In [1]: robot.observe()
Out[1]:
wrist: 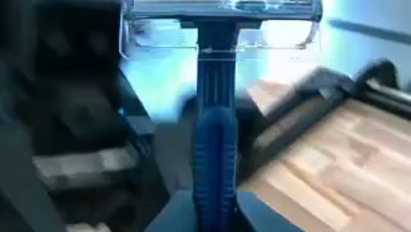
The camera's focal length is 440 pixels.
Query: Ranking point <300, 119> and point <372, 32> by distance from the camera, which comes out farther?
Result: point <372, 32>
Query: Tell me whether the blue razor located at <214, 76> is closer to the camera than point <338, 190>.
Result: yes
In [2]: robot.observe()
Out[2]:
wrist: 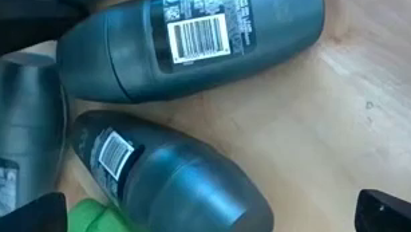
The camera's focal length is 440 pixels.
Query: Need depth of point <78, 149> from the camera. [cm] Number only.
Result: 21.3
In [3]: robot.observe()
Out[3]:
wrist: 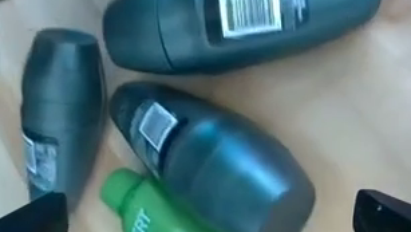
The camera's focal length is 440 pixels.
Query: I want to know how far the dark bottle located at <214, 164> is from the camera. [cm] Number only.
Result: 16.2
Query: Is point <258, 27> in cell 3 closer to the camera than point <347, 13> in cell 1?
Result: yes
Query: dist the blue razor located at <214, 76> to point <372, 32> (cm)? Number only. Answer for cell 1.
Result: 257.2
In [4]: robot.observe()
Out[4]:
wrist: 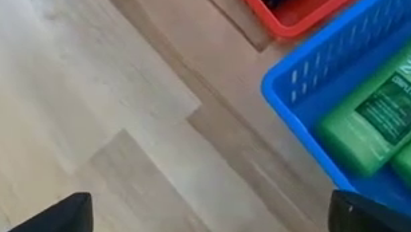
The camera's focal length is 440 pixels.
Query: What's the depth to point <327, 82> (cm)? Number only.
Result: 24.3
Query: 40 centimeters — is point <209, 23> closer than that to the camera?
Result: yes
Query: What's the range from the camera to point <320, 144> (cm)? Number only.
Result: 23.2
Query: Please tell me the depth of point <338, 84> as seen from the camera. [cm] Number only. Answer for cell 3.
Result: 18.2
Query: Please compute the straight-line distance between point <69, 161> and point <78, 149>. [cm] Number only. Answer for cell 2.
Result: 3.3
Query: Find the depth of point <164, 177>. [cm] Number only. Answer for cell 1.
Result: 16.0
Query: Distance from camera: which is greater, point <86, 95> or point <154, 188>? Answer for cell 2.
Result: point <86, 95>
